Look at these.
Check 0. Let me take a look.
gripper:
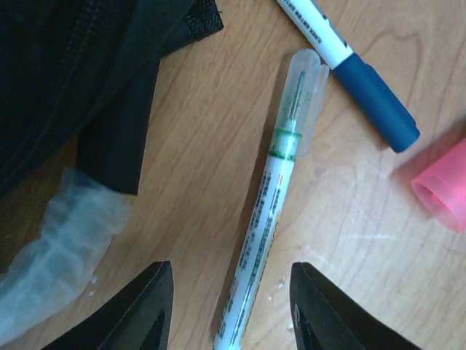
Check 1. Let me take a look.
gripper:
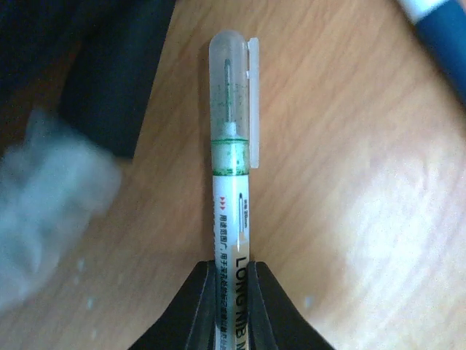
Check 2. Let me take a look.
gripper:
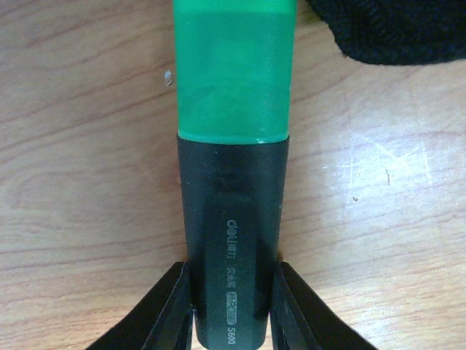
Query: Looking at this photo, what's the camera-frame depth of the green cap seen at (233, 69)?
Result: around 6.1 centimetres
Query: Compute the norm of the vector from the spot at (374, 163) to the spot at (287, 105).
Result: around 3.3 centimetres
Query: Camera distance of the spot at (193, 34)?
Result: around 6.0 centimetres
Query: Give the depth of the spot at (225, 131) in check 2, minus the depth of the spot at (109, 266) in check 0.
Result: -6.4 centimetres
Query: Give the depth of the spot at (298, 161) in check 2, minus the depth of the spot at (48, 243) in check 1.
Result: 2.1 centimetres
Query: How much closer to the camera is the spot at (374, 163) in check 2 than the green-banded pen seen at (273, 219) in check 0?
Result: 3.2 centimetres
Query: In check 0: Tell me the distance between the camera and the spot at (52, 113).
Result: around 7.3 centimetres
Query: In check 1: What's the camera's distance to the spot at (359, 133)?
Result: around 9.1 centimetres
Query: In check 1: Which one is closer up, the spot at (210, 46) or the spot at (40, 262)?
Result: the spot at (40, 262)
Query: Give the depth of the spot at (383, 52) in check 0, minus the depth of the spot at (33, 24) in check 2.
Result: 4.3 centimetres
